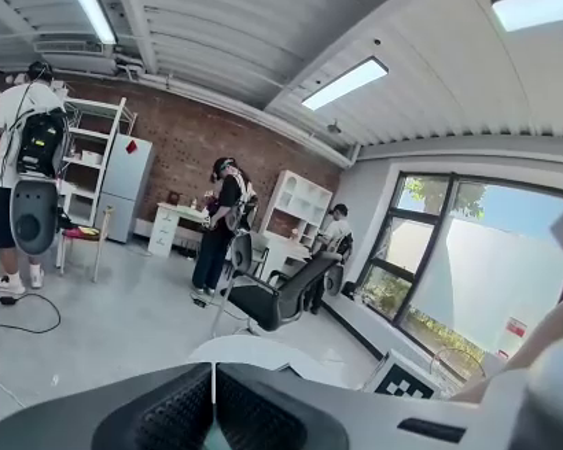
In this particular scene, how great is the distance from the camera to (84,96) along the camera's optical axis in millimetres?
2178

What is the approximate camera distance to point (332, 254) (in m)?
1.251

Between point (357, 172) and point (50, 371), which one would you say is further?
point (357, 172)

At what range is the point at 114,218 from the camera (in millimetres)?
2248

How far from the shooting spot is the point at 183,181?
312.4 cm

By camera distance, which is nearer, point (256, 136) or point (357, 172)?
point (256, 136)

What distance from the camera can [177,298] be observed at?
67.74 inches

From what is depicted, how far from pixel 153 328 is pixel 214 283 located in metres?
0.929

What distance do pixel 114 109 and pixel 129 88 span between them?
860mm

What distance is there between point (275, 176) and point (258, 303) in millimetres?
2825

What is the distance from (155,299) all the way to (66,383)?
109.1 centimetres

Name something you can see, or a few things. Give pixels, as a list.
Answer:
- backpack (39,144)

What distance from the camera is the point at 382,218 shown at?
3.457 m

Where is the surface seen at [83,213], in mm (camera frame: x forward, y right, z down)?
(2339, -3083, -329)

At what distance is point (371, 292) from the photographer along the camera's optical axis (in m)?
3.252

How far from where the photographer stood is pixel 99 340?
780 mm

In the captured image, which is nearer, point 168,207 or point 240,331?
point 240,331

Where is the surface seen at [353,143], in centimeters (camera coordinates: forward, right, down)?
(392.8, 136.9, -151.0)
